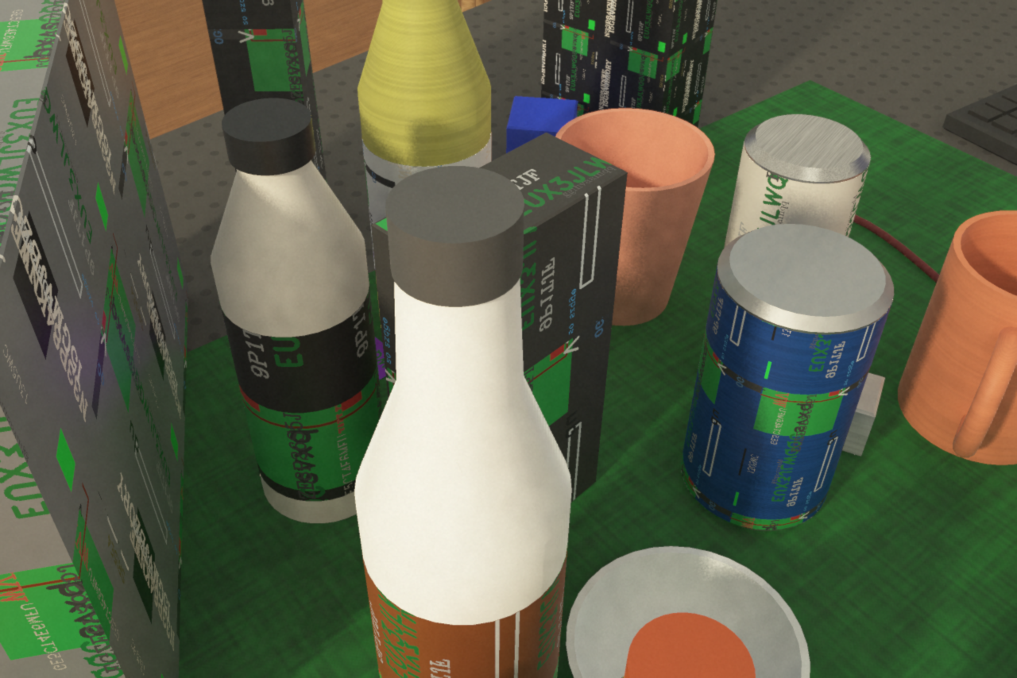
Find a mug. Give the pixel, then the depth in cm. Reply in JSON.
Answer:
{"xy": [968, 346], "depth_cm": 44.1}

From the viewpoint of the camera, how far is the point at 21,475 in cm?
24.2

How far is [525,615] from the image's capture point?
27.8cm

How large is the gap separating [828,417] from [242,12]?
34.5cm

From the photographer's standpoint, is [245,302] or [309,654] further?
[309,654]

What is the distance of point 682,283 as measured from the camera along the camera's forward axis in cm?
57.1

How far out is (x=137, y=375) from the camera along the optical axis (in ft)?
1.267

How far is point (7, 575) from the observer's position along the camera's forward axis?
0.864 ft

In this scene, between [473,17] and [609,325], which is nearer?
[609,325]

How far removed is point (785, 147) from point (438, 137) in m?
0.148

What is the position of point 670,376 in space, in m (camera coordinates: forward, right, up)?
(0.513, 0.083, -0.019)

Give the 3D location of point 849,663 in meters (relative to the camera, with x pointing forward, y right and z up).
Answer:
(0.392, 0.133, -0.127)

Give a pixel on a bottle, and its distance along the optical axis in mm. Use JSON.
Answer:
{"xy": [296, 313], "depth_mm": 362}

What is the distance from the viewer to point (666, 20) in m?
0.588

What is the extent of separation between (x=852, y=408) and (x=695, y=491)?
8.1cm

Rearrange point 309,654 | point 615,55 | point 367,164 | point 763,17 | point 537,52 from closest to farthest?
point 309,654 → point 367,164 → point 615,55 → point 537,52 → point 763,17

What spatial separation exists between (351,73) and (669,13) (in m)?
0.280

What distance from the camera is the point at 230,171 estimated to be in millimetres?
660

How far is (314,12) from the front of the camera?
227.7 centimetres
